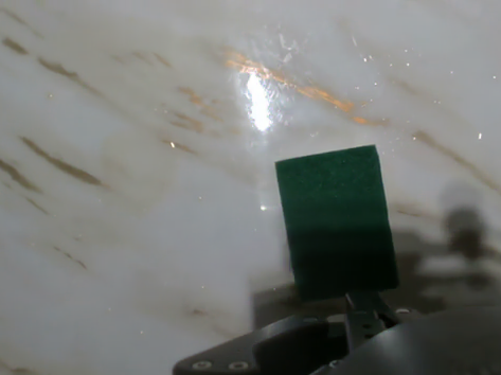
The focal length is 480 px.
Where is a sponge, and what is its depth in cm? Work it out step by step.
Pixel: (330, 183)
Edges: (287, 232), (386, 216)
Size in pixels = sqrt((386 - 287)^2 + (232 - 216)^2) = 100 px
True size: about 6.8 cm
Depth = focal length * true size / size in pixels = 480 * 6.8 / 100 = 32.6 cm
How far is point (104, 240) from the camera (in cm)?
35.7
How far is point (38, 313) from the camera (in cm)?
36.0
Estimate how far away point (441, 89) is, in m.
0.349
